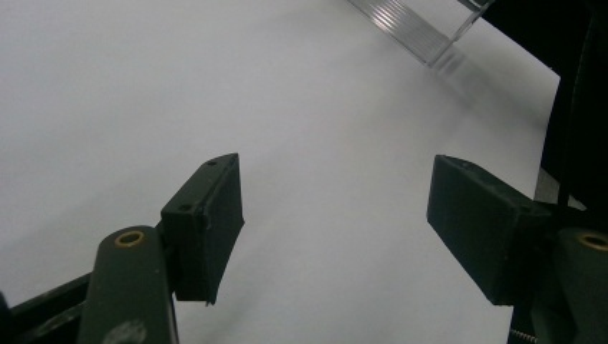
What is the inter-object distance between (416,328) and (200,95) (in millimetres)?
196

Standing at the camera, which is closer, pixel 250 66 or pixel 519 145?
pixel 250 66

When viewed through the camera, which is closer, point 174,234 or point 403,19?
point 174,234

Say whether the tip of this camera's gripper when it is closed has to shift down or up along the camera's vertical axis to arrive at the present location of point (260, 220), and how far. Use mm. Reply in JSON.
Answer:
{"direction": "down", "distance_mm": 21}

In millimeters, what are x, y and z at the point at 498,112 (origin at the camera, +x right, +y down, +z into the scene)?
(216, -65, 341)

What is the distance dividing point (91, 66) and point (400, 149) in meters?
0.222

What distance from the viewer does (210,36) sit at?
239 millimetres

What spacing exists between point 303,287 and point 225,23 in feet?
0.698

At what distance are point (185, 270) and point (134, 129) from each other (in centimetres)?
13.3

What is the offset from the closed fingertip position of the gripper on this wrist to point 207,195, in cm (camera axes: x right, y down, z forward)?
(-3.4, -0.1, -3.7)

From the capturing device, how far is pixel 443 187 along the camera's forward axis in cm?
9.8

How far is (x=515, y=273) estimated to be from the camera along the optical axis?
7.3cm

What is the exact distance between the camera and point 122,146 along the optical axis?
6.66 inches

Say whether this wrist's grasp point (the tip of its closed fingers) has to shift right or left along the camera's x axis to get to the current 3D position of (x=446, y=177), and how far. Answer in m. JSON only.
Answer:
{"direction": "right", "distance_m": 0.034}

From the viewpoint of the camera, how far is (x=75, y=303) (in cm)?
6.2

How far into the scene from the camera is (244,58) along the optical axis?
0.786 feet

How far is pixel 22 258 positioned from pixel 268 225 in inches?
4.30

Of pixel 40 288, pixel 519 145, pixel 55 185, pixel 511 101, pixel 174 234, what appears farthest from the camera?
pixel 511 101

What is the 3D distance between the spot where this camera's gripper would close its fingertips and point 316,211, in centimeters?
8.2

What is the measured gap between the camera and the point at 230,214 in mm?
91

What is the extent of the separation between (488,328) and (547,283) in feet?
0.519

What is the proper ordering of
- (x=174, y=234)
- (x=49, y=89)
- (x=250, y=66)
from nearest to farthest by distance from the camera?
1. (x=174, y=234)
2. (x=49, y=89)
3. (x=250, y=66)

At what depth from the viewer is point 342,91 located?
0.261 meters

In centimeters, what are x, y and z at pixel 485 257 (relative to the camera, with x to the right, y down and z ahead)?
(4.7, 2.2, 7.9)

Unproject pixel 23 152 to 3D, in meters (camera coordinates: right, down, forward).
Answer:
(-0.136, -0.009, 0.150)

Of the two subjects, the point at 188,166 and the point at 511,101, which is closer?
the point at 188,166

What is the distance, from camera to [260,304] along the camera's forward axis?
0.153 meters
